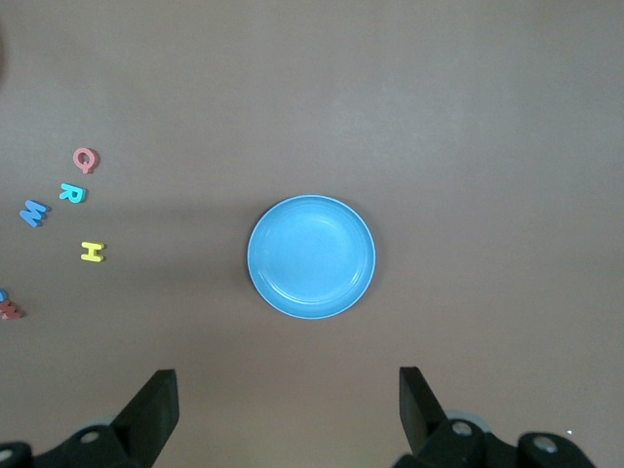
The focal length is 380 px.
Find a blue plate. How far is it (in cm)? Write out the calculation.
Pixel: (310, 253)
Endpoints: (248, 256), (374, 256)
Span in pixels = 374 − 248 = 126 px
Real span ≈ 19.5 cm
Depth = focal length × real span ÷ span in pixels = 380 × 19.5 ÷ 126 = 58.8 cm
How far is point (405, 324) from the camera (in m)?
0.622
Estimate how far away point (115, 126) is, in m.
0.567
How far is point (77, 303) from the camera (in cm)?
61.9
